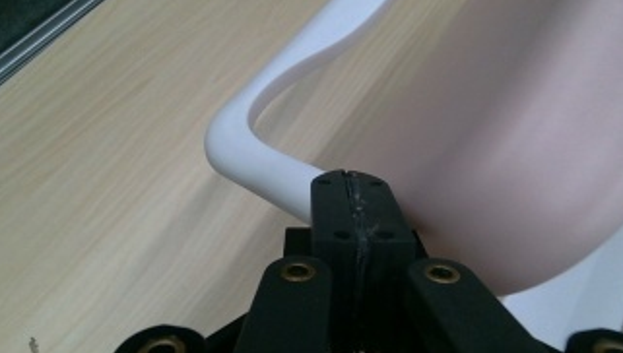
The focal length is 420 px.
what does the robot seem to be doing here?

it seems to be gripping or reaching for a curved white handle-like piece.

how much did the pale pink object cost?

there's no way to tell its price from this photo.

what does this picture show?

a black gripper with its jaws together is at a curved white bar or handle, next to a smooth pale pink object over a light wood-grain surface.

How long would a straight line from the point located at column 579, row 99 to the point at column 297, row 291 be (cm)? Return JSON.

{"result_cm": 10}

